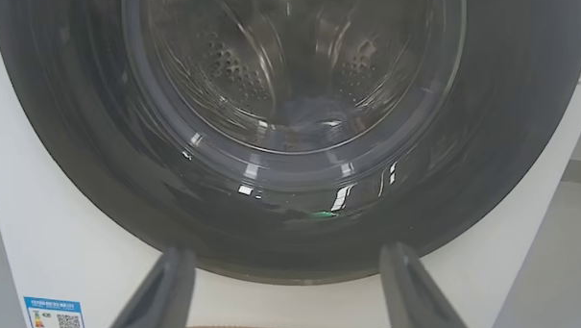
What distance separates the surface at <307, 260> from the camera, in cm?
46.4 centimetres
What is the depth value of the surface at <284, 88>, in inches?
18.3 inches
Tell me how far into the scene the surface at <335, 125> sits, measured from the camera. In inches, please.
18.7 inches
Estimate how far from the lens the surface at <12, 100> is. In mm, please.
425 millimetres
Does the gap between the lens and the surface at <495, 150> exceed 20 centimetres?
yep
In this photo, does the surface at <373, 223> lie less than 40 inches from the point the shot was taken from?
yep
